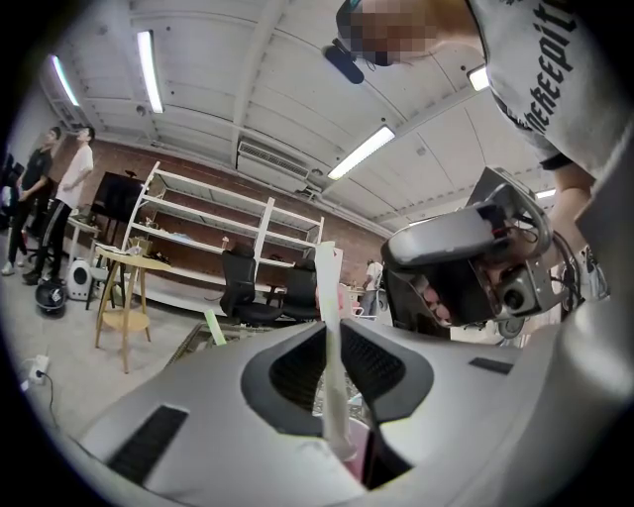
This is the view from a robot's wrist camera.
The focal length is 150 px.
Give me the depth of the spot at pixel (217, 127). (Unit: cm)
Roughly 160.9 cm
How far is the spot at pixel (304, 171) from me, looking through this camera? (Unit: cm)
Roughly 222.2 cm
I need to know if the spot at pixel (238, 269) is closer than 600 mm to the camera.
No
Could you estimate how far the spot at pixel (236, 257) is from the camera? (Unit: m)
Roughly 1.315 m
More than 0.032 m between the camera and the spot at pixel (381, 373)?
Yes
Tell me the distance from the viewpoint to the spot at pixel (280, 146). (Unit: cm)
Roughly 182.5 cm
